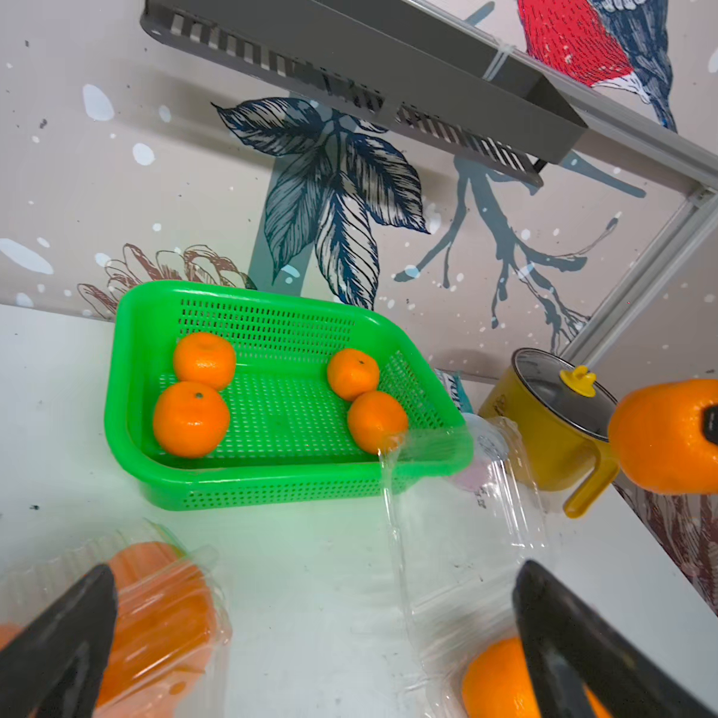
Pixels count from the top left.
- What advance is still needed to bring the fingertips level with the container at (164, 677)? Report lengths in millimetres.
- About 41 mm
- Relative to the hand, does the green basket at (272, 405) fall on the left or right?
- Left
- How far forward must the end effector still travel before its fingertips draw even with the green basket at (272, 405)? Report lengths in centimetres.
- About 37.4 cm
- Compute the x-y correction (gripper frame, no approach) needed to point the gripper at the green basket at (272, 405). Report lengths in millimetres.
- 50 mm to the left; 206 mm down
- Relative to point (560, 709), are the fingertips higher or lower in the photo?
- Higher
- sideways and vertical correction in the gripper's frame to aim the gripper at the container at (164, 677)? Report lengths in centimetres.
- 6.9 cm to the left; 12.4 cm down
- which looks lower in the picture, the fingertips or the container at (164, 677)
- The container at (164, 677)
